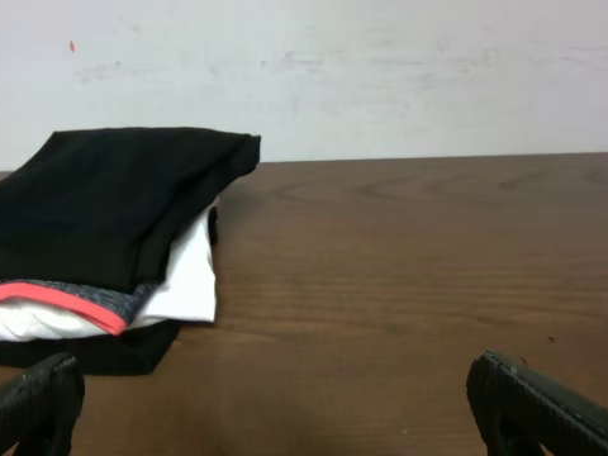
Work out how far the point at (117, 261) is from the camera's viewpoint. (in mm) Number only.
264
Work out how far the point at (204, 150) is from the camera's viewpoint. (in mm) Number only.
374
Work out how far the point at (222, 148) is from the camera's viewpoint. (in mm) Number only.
381
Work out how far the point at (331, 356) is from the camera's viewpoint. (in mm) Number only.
310
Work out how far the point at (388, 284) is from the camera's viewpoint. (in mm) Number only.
385
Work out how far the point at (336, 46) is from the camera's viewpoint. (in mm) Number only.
548
